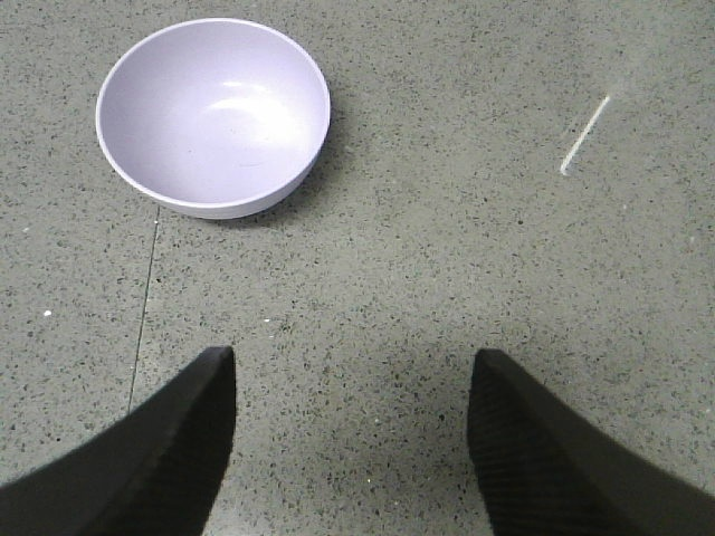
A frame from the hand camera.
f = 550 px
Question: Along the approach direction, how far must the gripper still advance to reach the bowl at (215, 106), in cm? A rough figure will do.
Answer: Roughly 28 cm.

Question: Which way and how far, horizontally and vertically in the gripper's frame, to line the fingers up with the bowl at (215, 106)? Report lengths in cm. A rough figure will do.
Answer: Left: 9 cm / up: 3 cm.

